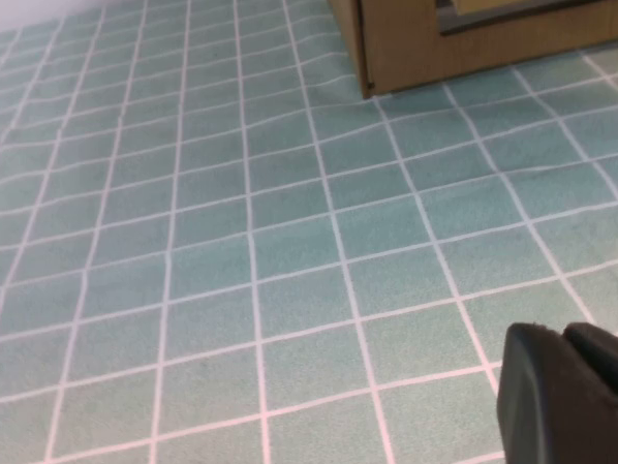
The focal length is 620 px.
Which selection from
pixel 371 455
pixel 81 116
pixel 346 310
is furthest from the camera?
pixel 81 116

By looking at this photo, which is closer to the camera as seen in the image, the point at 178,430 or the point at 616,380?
the point at 616,380

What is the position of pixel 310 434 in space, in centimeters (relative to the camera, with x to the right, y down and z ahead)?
(0.1, 8.1, 25.1)

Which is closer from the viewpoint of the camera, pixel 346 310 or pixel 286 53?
pixel 346 310

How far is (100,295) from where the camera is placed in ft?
1.100

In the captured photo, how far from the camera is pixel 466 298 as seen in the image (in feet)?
0.944

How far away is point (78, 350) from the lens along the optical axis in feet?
1.012

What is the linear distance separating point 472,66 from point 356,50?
0.258ft

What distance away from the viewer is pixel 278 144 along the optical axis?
1.355 feet

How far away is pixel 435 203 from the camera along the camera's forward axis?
0.340 metres

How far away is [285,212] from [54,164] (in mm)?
191

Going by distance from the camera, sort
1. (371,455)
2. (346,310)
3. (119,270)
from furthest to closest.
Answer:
1. (119,270)
2. (346,310)
3. (371,455)

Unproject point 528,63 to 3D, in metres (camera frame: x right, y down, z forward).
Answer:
(0.148, -0.114, 0.428)

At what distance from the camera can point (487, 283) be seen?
29.2 cm

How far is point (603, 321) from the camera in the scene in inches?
10.45

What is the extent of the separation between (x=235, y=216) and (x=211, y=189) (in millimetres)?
35

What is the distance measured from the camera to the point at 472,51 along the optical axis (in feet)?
1.353

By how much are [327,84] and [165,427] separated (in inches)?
11.10

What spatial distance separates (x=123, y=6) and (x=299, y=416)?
542mm

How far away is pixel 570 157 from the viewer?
348 mm

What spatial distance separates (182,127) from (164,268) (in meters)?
0.145

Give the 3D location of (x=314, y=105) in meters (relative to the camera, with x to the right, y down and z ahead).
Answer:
(0.004, -0.089, 0.440)

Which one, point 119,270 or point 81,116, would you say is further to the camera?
point 81,116
